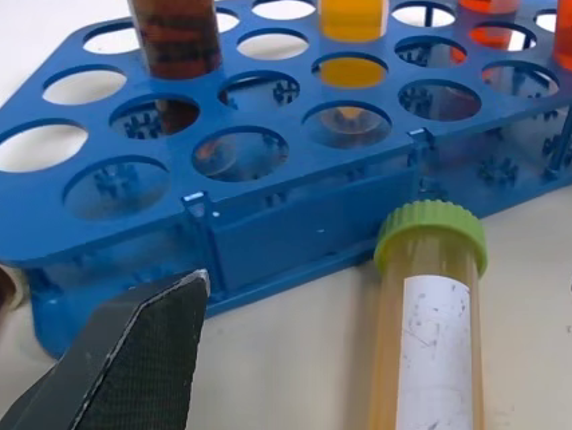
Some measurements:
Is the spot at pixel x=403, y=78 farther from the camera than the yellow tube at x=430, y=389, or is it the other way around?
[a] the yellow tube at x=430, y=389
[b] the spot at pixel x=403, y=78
[b]
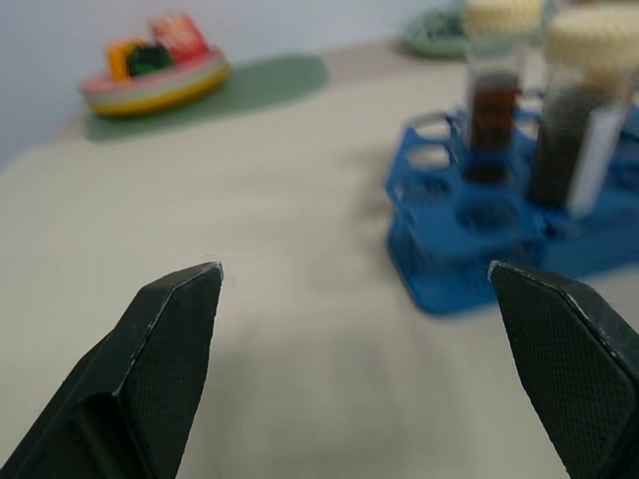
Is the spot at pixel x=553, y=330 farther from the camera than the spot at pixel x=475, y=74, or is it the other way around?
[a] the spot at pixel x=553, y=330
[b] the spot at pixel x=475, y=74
[b]
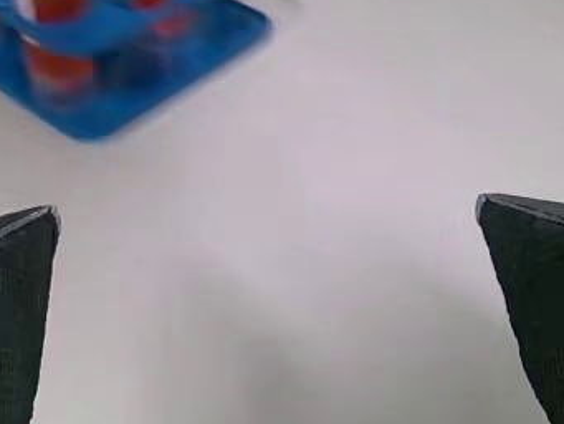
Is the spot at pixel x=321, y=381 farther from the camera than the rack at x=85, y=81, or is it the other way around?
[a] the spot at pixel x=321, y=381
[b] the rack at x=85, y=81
[b]
